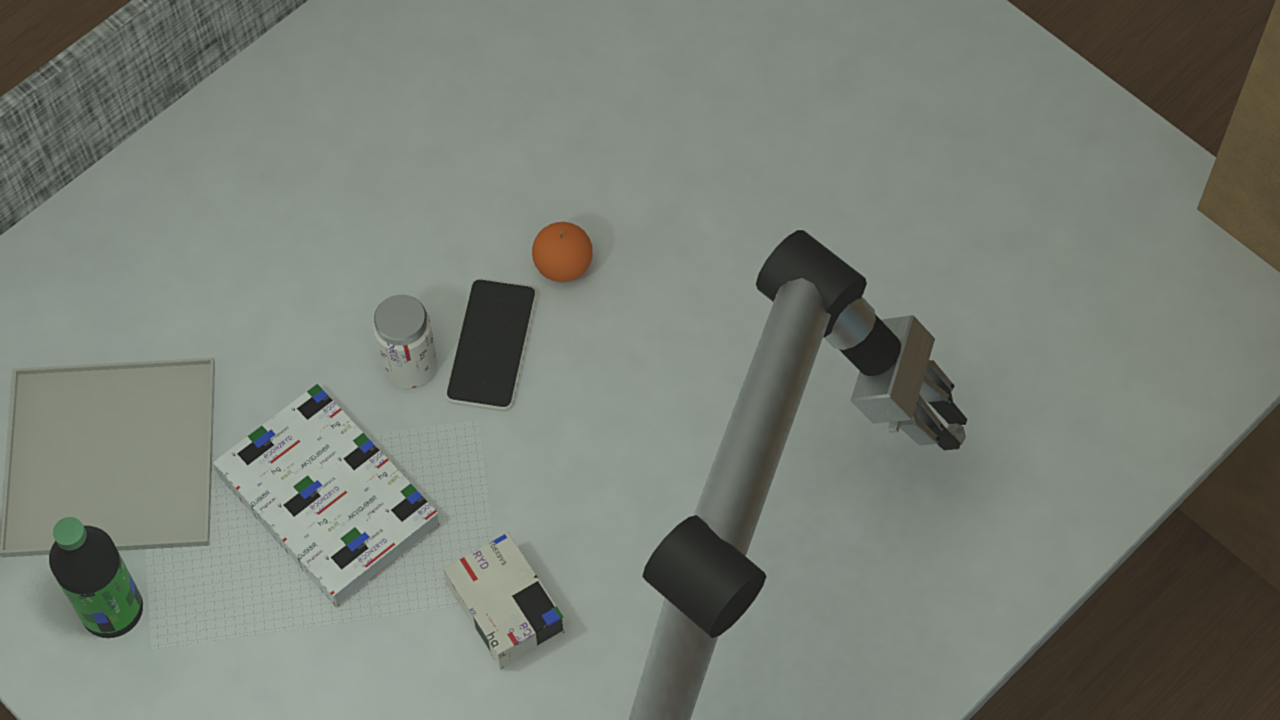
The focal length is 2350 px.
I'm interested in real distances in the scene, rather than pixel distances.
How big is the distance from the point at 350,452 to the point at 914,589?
61.5 centimetres

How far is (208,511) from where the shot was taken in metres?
2.499

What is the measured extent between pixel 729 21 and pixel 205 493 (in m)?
0.844

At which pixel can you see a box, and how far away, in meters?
[504, 600], 2.412 meters

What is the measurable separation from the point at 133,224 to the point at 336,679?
611mm

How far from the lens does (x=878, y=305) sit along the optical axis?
262.2 cm

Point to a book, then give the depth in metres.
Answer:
(327, 495), 2.482 metres

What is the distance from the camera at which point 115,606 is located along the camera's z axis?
7.832 feet

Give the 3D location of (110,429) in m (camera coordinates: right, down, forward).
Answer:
(-0.577, 0.076, 2.556)

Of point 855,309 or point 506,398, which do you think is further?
point 506,398

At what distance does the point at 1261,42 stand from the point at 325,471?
106.9 cm

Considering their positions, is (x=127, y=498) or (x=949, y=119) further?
(x=949, y=119)

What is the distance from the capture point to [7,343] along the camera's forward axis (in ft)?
8.566

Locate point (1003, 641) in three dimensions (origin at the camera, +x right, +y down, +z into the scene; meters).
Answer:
(0.377, 0.292, 2.433)

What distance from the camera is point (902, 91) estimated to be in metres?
2.756

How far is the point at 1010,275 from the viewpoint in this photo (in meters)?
2.638

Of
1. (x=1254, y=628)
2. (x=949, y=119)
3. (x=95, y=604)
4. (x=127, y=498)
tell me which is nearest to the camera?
(x=95, y=604)

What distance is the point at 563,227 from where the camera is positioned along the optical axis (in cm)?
260.3

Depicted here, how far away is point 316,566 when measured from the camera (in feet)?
8.018
